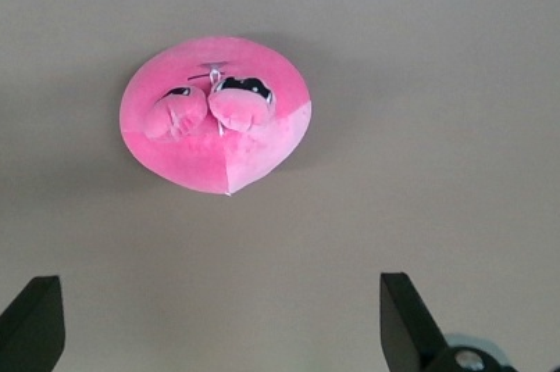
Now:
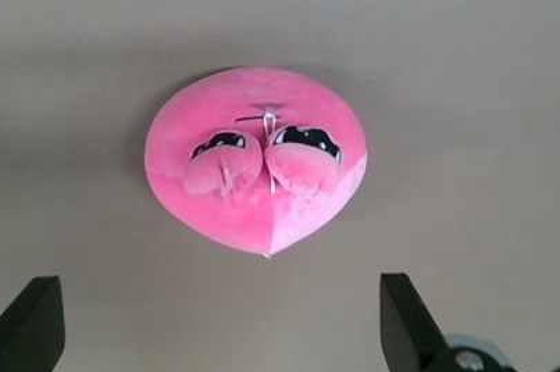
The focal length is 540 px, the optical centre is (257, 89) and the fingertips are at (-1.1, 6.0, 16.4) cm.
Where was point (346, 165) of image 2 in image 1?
[284, 108]
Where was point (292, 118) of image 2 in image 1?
[235, 73]
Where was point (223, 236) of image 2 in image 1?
[187, 179]
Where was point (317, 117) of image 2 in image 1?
[257, 71]
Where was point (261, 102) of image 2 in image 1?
[209, 62]
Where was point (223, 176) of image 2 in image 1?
[171, 118]
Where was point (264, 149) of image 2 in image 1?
[207, 97]
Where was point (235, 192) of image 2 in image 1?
[185, 133]
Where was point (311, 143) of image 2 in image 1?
[245, 88]
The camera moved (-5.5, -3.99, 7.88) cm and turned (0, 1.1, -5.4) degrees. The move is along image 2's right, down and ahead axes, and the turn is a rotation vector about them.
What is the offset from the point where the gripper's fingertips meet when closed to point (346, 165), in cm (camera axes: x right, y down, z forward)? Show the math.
In image 1: (284, 108)
Lens distortion: small
With the camera's turn undone = (284, 108) rotated by (0, -1.1, 5.4) degrees = (272, 110)
Shift in x = 272 - 346 = -74 px
Pixels from centre = 272 - 257 = 15 px
Depth = (focal length * move right - pixels from centre * move ahead) / shift = (540 * (-5.5) - 15 * 7.88) / (-74) = (-2970 - 118.2) / (-74) = -3088.2 / (-74) = 41.7 cm
Right of the camera = (x - centre x) * depth / focal length = (346 - 257) * 41.7 / 540 = 6.9 cm
Down from the camera = (y - centre y) * depth / focal length = (165 - 89) * 41.7 / 540 = 5.9 cm
Offset = (right, down, depth) - fingertips = (6.9, 5.9, 41.7) - (-1.1, 6.0, 16.4) = (8.0, -0.1, 25.3) cm
Would closing now pinch that exact spot? no
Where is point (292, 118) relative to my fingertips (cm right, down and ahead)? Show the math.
In image 1: (235, 73)
Lens distortion: small
With the camera's turn undone = (235, 73) rotated by (0, -1.1, 5.4) degrees = (226, 70)
Shift in x = 226 - 292 = -66 px
Pixels from centre = 226 - 257 = -31 px
Depth = (focal length * move right - pixels from centre * move ahead) / shift = (540 * (-5.5) - (-31) * 7.88) / (-66) = (-2970 - (-244.28)) / (-66) = -2725.72 / (-66) = 41.3 cm
Right of the camera = (x - centre x) * depth / focal length = (292 - 257) * 41.3 / 540 = 2.7 cm
Down from the camera = (y - centre y) * depth / focal length = (118 - 89) * 41.3 / 540 = 2.2 cm
Offset = (right, down, depth) - fingertips = (2.7, 2.2, 41.3) - (-1.1, 6.0, 16.4) = (3.8, -3.8, 24.9) cm
Would closing now pinch that exact spot? no
